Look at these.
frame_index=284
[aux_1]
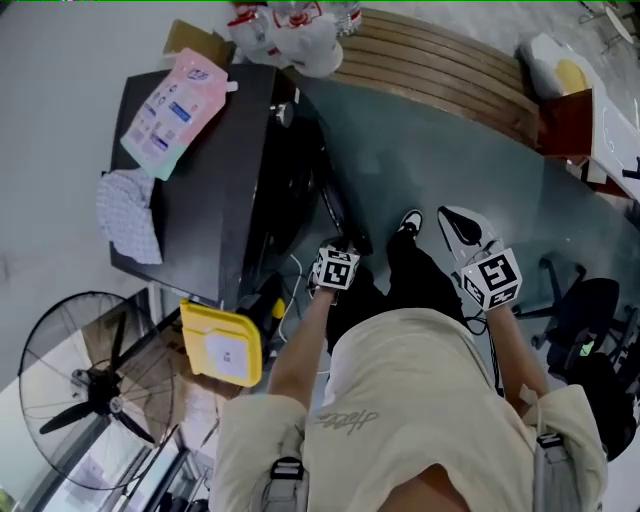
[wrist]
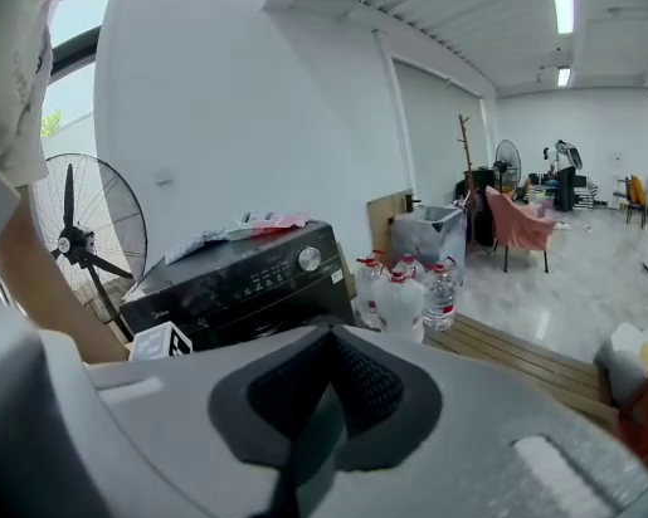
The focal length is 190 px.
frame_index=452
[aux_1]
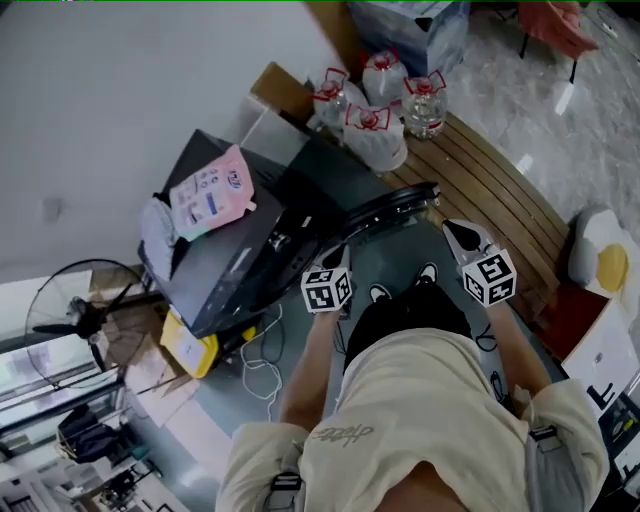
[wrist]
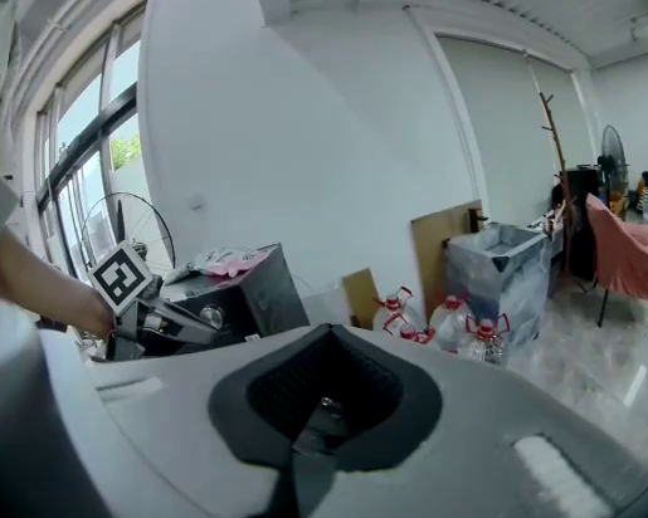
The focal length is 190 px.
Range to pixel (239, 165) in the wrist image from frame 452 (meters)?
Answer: Depth: 1.03 m.
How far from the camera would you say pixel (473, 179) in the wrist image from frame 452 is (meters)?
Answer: Approximately 1.06 m.
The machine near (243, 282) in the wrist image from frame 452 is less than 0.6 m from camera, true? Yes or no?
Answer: yes
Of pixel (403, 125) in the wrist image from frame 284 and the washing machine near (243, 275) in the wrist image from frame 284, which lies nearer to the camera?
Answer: The closer one is the washing machine near (243, 275) in the wrist image from frame 284.
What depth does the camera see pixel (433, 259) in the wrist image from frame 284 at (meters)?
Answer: I'd say 1.34 m.
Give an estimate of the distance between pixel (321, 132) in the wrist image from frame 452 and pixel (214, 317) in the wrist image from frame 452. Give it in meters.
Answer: I'd say 1.08 m.
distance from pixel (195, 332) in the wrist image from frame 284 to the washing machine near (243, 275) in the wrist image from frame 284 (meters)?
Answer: That's roughly 0.18 m.
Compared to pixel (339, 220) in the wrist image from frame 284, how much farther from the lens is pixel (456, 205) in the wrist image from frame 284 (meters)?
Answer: 1.10 m behind.
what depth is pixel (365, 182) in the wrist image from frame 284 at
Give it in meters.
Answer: Maybe 1.43 m.
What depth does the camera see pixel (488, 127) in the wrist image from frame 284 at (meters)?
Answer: Pixel (488, 127) in the wrist image from frame 284 sits about 2.75 m away.
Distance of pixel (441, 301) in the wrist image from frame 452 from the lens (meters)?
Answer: About 1.27 m from the camera.
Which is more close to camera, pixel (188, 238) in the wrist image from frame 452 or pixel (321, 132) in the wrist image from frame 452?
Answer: Looks like pixel (321, 132) in the wrist image from frame 452.
